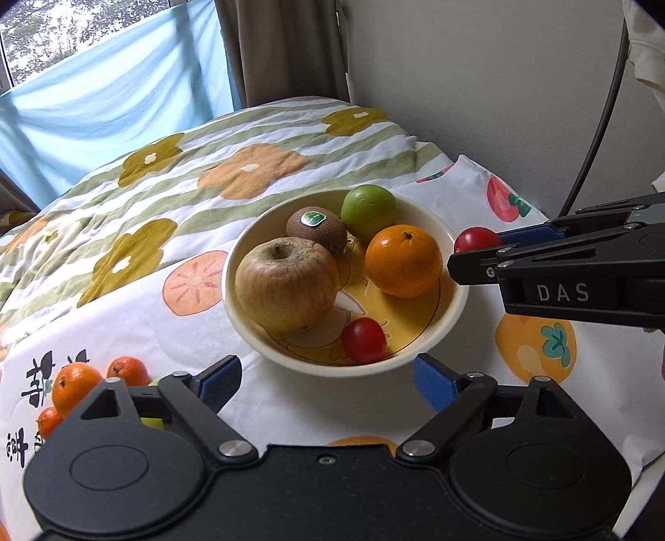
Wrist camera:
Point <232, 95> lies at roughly 1.223 meters from the camera.
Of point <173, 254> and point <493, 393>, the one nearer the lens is point <493, 393>.
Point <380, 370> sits 0.185 meters from the camera.
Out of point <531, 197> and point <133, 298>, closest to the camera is point <133, 298>.
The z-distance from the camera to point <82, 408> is 0.068 meters.
